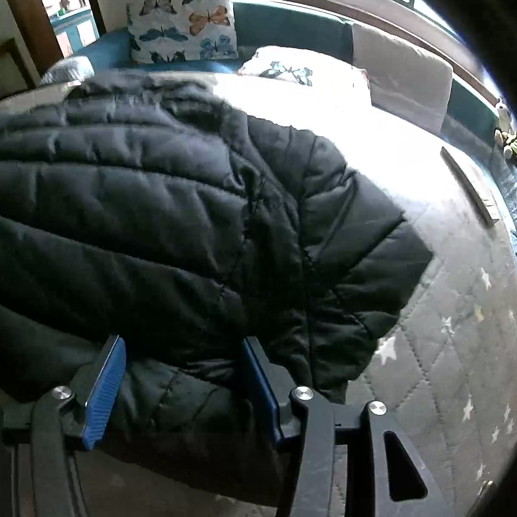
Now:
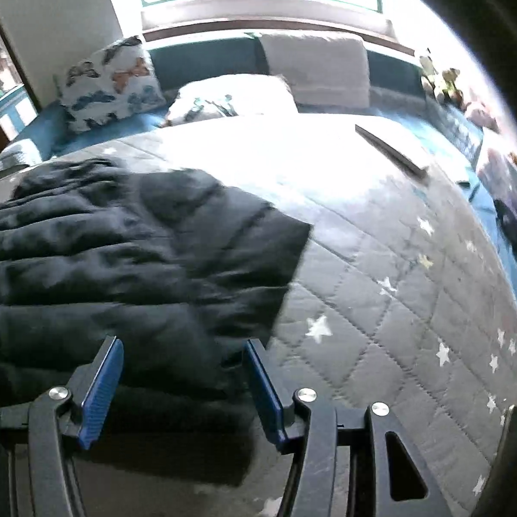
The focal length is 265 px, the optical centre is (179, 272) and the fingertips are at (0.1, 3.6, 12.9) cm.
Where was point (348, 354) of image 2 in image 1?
[403, 384]
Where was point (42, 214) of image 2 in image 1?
[111, 117]
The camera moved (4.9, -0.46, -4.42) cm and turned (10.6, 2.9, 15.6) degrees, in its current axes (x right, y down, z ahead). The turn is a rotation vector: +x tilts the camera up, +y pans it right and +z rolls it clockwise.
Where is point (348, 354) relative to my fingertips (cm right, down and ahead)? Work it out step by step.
In image 1: (403, 384)
Lens distortion: too large to triangulate
Depth: about 17.2 cm
Right of the camera: about 13.5 cm
Down from the camera: about 6.5 cm
From the fingertips = (right, down, depth) - fingertips = (13.5, 6.5, 17.2) - (0.1, 3.6, 12.9) = (13.4, 2.9, 4.3) cm
Between the fingers? no
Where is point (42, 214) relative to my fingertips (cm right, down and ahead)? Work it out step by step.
In image 1: (111, 117)
Lens distortion: too large to triangulate
Depth: about 21.5 cm
Right of the camera: about -12.6 cm
Down from the camera: about -5.3 cm
From the fingertips = (right, down, depth) - fingertips = (-12.6, -5.3, 21.5) - (0.1, 3.6, 12.9) = (-12.7, -8.9, 8.6) cm
Between the fingers? no
